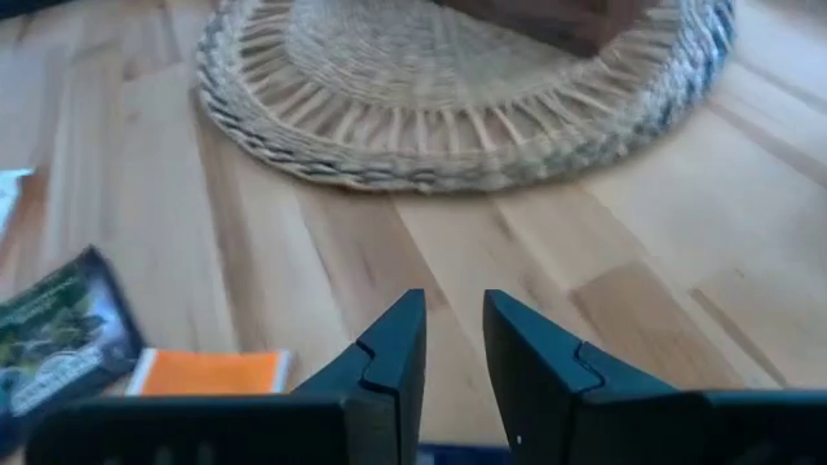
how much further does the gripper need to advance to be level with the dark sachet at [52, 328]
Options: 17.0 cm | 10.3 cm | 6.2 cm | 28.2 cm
6.2 cm
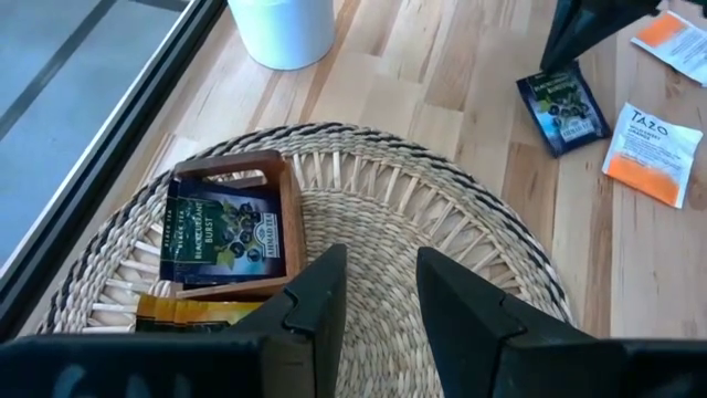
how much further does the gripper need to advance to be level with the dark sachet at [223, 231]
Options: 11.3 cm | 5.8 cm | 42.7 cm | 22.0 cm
11.3 cm
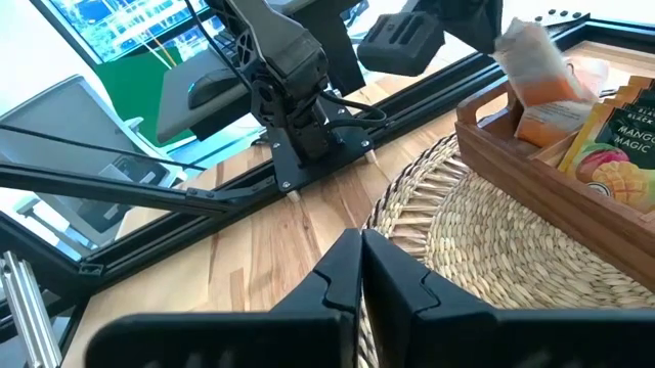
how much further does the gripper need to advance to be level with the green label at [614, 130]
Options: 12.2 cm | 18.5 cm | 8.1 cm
12.2 cm
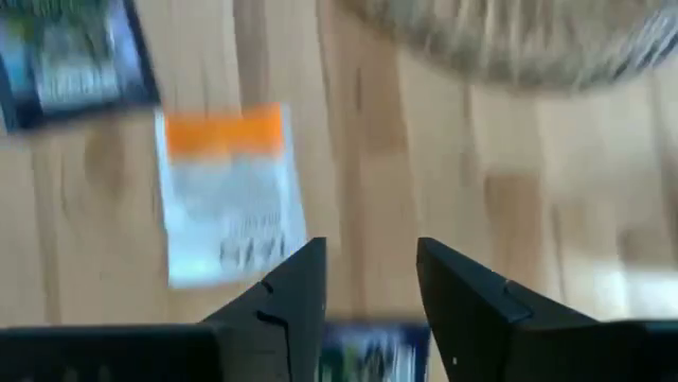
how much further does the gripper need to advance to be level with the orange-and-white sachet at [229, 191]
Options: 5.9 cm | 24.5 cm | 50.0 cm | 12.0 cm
5.9 cm
